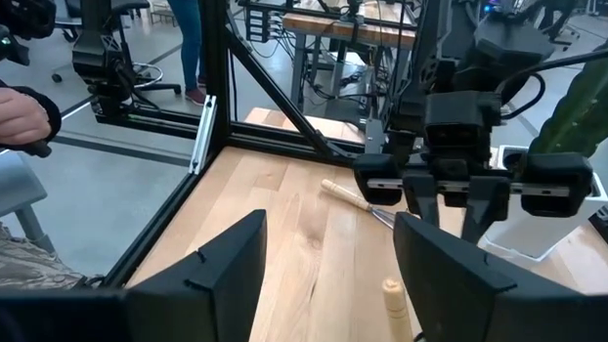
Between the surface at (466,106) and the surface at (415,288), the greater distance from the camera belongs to the surface at (466,106).
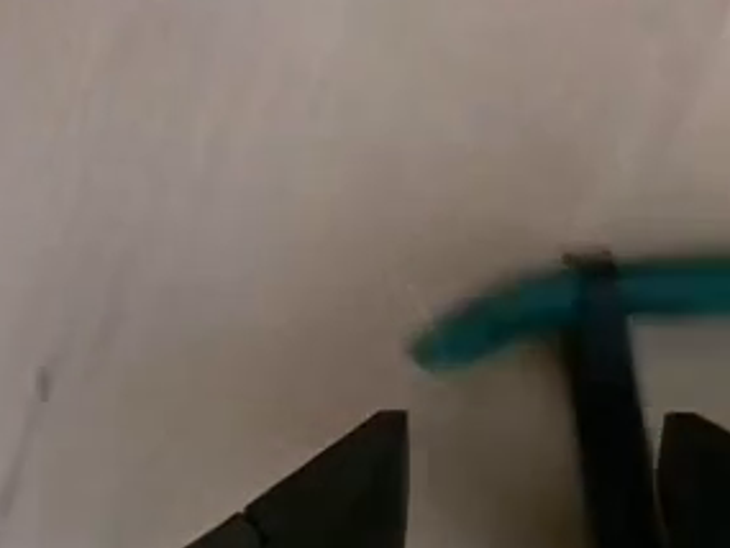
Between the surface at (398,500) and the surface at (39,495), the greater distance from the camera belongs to the surface at (39,495).
